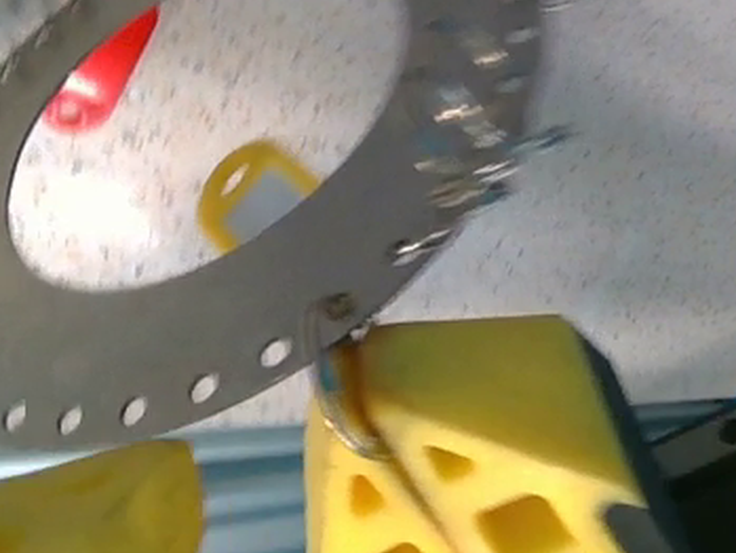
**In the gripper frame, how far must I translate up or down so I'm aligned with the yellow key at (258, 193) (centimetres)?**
6.1 centimetres down.

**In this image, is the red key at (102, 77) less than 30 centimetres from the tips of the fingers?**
Yes.

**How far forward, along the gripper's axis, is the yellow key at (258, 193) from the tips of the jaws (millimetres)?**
About 189 millimetres.

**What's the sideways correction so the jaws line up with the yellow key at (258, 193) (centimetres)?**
7.7 centimetres left.

